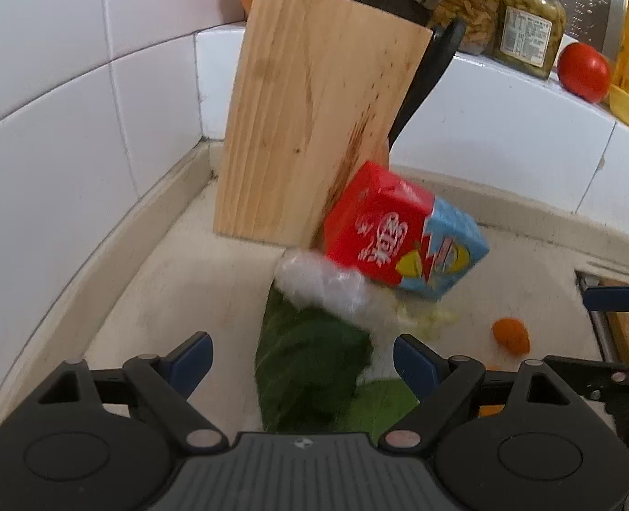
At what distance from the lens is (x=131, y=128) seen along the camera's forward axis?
0.232 m

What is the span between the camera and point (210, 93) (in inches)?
12.36

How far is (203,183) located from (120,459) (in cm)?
33.6

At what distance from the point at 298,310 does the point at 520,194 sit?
27.7 cm

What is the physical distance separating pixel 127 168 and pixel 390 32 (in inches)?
8.66

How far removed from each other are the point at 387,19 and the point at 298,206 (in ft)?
0.501

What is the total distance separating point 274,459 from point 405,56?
20.3cm

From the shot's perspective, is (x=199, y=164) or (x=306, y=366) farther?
(x=199, y=164)

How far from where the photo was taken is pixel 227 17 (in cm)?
31.4

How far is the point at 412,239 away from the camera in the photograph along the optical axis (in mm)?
216

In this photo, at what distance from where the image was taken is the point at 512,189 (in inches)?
12.41

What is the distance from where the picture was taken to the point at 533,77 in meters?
0.252

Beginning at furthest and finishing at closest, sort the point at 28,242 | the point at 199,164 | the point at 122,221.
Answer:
the point at 199,164 > the point at 122,221 > the point at 28,242

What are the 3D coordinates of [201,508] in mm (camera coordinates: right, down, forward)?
(-17, 40, 40)

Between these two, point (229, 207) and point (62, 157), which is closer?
point (62, 157)

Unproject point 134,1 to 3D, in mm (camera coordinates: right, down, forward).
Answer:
(-135, -196, 175)

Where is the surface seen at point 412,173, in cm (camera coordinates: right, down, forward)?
(10.0, -8.3, 32.6)

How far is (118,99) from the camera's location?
8.05 inches

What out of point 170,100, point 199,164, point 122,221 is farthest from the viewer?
point 199,164

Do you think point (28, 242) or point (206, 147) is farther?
point (206, 147)

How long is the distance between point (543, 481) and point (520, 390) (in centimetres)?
3.4

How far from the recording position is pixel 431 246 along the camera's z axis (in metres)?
0.219

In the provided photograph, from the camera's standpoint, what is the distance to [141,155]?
0.253 meters
